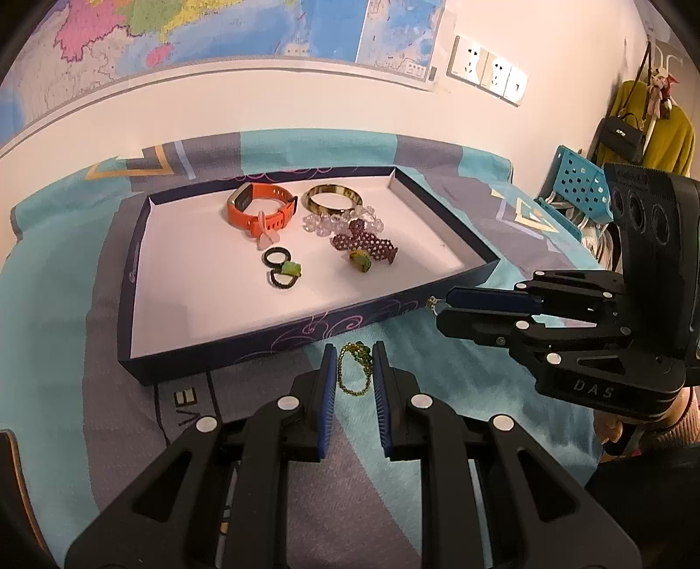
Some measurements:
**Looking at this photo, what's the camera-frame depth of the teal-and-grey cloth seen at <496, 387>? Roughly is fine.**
Around 0.17 m.

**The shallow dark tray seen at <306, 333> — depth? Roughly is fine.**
Roughly 0.15 m from the viewpoint.

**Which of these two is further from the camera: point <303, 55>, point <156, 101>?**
The farther one is point <303, 55>.

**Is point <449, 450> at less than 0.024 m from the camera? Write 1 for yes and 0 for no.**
0

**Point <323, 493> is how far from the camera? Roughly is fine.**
Roughly 0.11 m.

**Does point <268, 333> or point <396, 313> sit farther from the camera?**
Point <396, 313> lies farther out.

